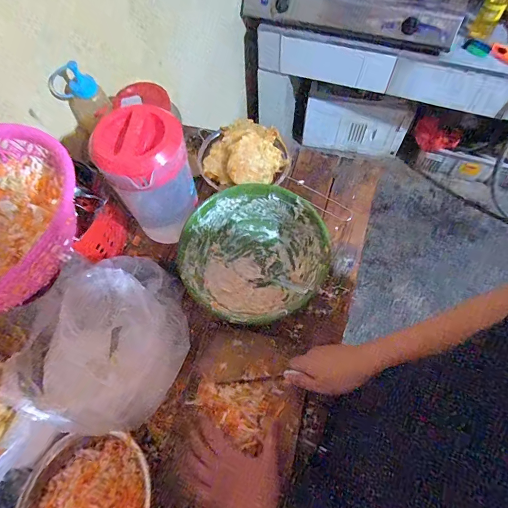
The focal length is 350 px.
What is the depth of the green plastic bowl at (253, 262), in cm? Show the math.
Edges: (175, 257), (332, 256)
Actual size ≈ 27.1 cm
Size in pixels = √((332 − 175)² + (257 − 256)²) = 157 px
Depth = focal length × actual size ÷ size in pixels = 350 × 27.1 ÷ 157 = 60.4 cm
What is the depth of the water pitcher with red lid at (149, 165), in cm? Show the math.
Edges: (103, 115), (184, 225)
Actual size ≈ 22.0 cm
Size in pixels = √((184 − 103)² + (225 − 115)²) = 137 px
Depth = focal length × actual size ÷ size in pixels = 350 × 22.0 ÷ 137 = 56.2 cm
